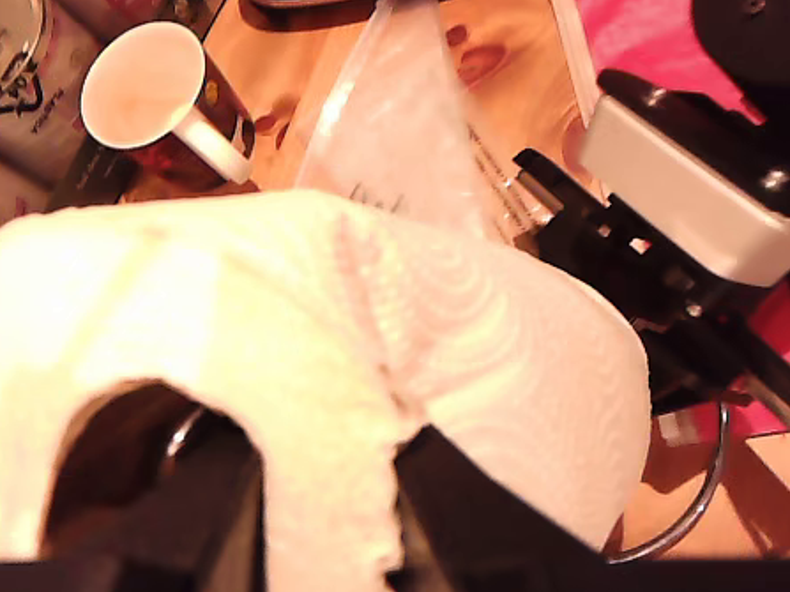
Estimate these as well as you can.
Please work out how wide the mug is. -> 7.3 cm
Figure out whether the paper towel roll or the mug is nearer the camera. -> the paper towel roll
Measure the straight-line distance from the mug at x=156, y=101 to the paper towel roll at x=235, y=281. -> 36.5 cm
